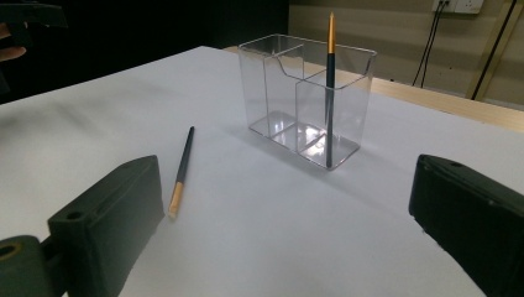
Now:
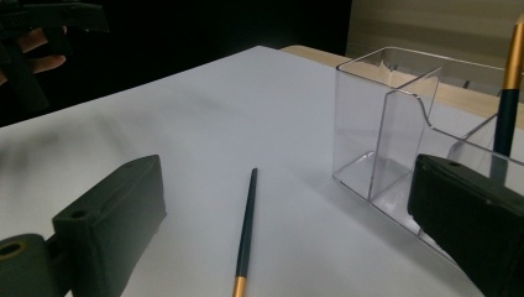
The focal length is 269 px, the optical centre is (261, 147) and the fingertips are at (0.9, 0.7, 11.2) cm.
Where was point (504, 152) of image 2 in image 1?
[331, 85]
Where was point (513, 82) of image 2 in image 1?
[331, 49]
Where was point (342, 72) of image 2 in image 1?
[242, 50]
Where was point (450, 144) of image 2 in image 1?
[296, 83]
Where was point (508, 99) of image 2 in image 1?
[330, 58]
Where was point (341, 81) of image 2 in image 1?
[242, 58]
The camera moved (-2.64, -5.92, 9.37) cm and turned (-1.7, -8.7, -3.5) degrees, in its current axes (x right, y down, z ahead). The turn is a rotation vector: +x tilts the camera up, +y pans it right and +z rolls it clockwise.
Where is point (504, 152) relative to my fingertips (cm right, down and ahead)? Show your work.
Match in image 1: (331, 85)
Lens distortion: small
Corrected for the turn = (331, 85) rotated by (1.7, 8.7, 3.5) degrees = (382, 79)
Disparity in x = 382 - 504 = -122 px
Pixels from centre = 382 - 261 = 121 px
Depth = (focal length · move right - pixels from centre · move ahead) / disparity = (269 · (-2.64) - 121 · 9.37) / (-122) = (-710.16 - 1133.77) / (-122) = -1843.93 / (-122) = 15.1 cm
Right of the camera ≈ 13.8 cm
Down from the camera ≈ 0.3 cm
Offset = (right, down, depth) - fingertips = (13.8, 0.3, 15.1) - (0.9, 0.7, 11.2) = (12.9, -0.4, 3.9) cm
Between the fingers? no
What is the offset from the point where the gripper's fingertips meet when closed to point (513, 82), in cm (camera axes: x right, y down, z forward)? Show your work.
Match in image 1: (331, 49)
Lens distortion: small
Corrected for the turn = (331, 49) rotated by (1.7, 8.7, 3.5) degrees = (385, 40)
Disparity in x = 385 - 513 = -128 px
Pixels from centre = 385 - 261 = 124 px
Depth = (focal length · move right - pixels from centre · move ahead) / disparity = (269 · (-2.64) - 124 · 9.37) / (-128) = (-710.16 - 1161.88) / (-128) = -1872.04 / (-128) = 14.6 cm
Right of the camera = (x - centre x) · depth / focal length = (513 - 261) · 14.6 / 269 = 13.7 cm
Down from the camera = (y - centre y) · depth / focal length = (82 - 147) · 14.6 / 269 = -3.5 cm
Offset = (right, down, depth) - fingertips = (13.7, -3.5, 14.6) - (0.9, 0.7, 11.2) = (12.8, -4.2, 3.4) cm
Between the fingers? no
